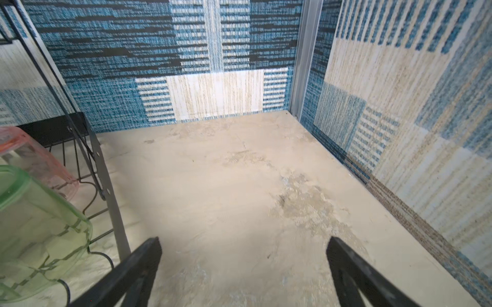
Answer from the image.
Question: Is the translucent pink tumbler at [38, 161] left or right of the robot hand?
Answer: Looks like left.

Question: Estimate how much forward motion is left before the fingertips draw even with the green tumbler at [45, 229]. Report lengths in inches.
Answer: 1.8 inches in the pointing direction.

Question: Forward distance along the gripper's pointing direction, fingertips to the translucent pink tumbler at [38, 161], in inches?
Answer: 4.6 inches.

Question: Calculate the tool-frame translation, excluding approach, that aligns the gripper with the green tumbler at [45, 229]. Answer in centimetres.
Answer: It's 18.0 centimetres left and 4.0 centimetres down.

